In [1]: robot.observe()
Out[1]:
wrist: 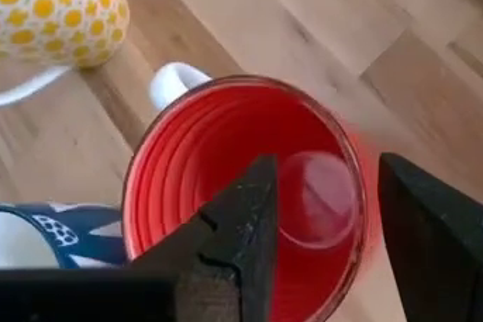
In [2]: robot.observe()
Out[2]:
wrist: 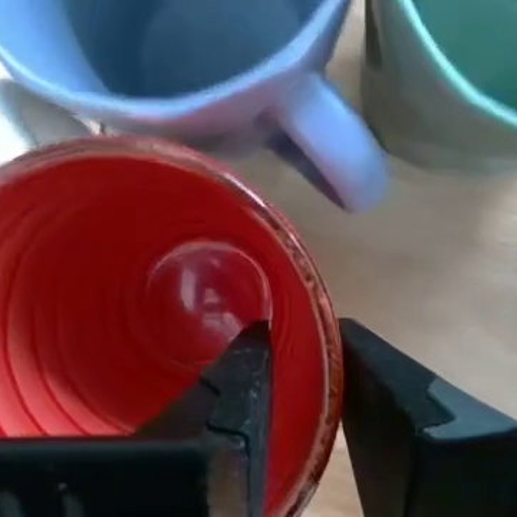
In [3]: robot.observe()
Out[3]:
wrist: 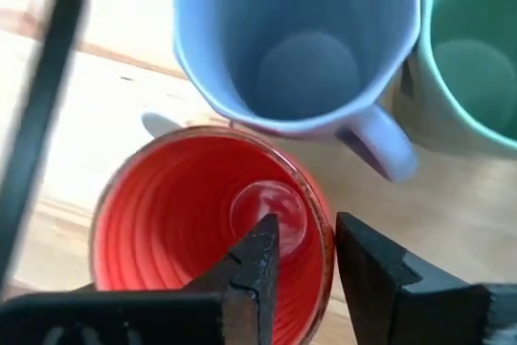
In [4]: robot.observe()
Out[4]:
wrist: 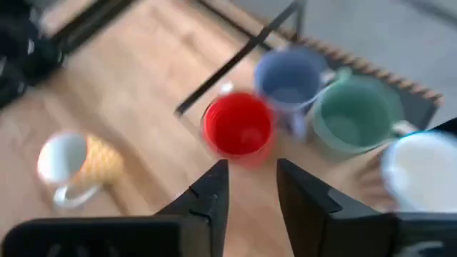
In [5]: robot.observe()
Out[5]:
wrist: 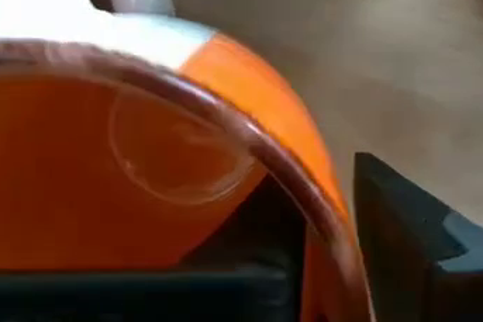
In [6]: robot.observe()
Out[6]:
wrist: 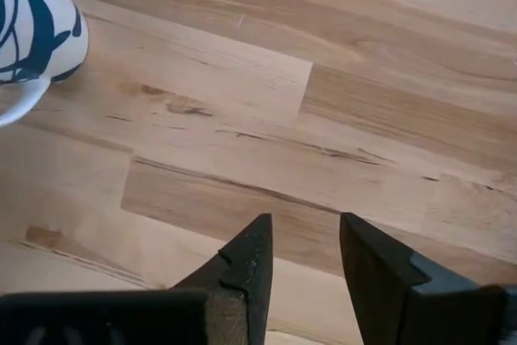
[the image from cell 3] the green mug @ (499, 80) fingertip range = 165 millimeters.
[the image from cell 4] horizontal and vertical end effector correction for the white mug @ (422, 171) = Right 175 millimeters, down 62 millimeters.
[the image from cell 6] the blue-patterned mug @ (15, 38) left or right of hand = Left.
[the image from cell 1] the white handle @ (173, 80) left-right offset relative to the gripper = Left 59 millimeters.
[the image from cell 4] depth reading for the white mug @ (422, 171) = 225 millimeters.
